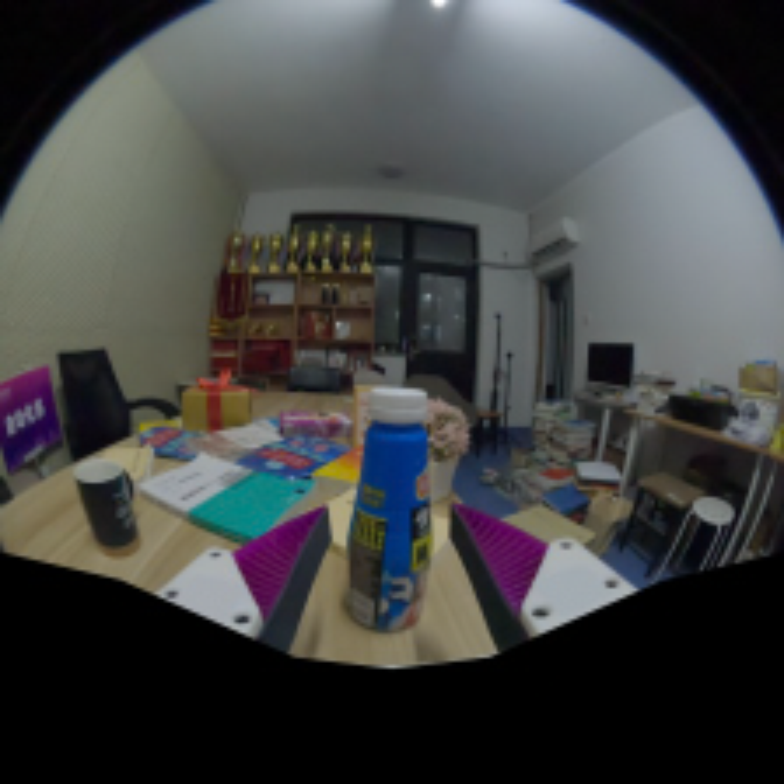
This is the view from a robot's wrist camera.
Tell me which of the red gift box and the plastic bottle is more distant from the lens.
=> the red gift box
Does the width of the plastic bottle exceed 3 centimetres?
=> yes
